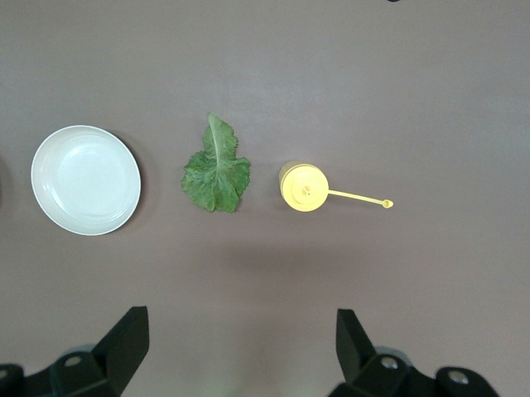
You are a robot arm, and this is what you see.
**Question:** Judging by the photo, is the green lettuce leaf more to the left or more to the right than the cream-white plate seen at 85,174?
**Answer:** right

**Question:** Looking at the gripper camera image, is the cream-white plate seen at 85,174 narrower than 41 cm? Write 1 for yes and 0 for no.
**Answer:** 1

